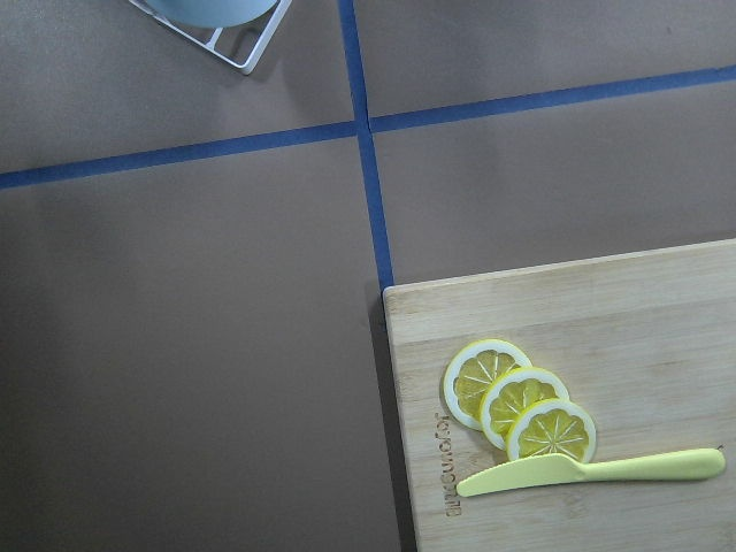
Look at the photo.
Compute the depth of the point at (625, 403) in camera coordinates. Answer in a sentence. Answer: The point at (625, 403) sits 348 mm from the camera.
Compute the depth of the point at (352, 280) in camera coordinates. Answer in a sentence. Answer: The point at (352, 280) sits 360 mm from the camera.
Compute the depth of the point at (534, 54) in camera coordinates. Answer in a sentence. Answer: The point at (534, 54) sits 353 mm from the camera.
